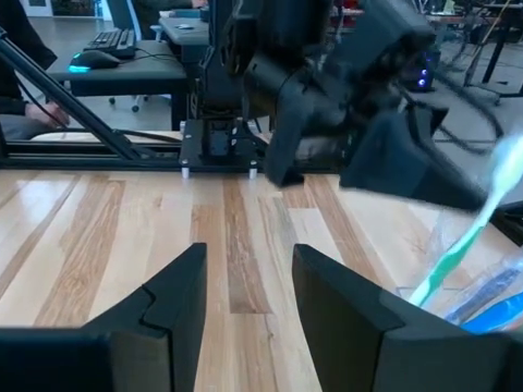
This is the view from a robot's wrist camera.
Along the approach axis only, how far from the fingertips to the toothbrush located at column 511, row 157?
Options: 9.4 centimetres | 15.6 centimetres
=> 9.4 centimetres
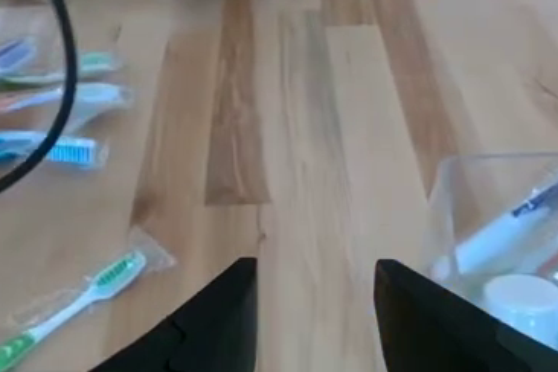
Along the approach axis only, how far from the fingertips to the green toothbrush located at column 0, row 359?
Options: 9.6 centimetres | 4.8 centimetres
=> 9.6 centimetres
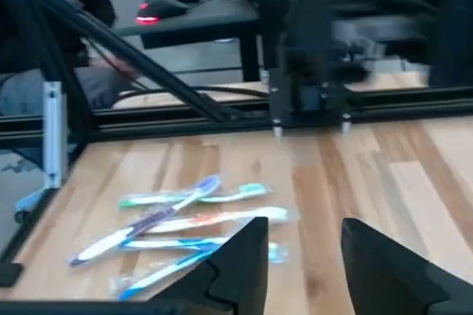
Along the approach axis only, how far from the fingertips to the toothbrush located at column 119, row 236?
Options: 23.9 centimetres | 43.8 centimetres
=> 23.9 centimetres
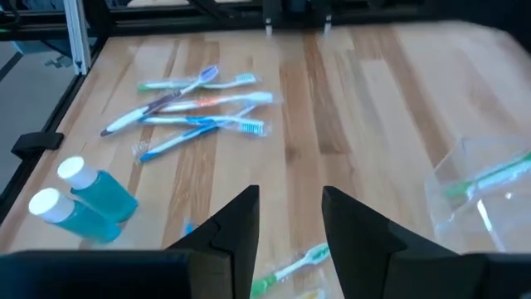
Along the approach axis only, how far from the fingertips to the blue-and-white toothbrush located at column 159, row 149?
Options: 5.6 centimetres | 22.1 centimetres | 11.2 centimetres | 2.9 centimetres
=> 22.1 centimetres
